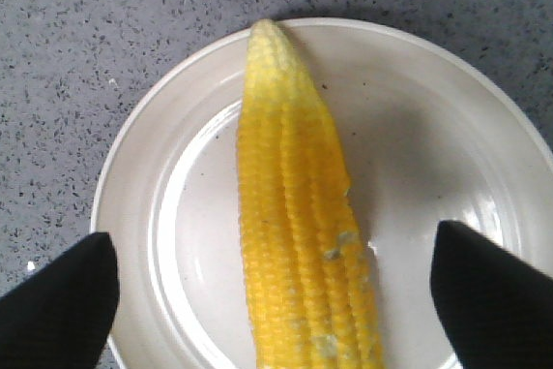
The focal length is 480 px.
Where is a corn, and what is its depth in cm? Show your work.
Pixel: (309, 292)
Edges: (241, 217), (347, 200)
Span in the image = √((347 - 241)² + (217 - 200)²) = 107 px
Real span ≈ 3.9 cm
Distance = focal length × real span / span in the image = 480 × 3.9 / 107 = 17.5 cm
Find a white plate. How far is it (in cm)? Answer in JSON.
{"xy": [438, 145], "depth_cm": 19.5}
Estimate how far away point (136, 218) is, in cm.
22.3
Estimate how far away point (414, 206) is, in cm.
20.2
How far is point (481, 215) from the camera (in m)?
0.19
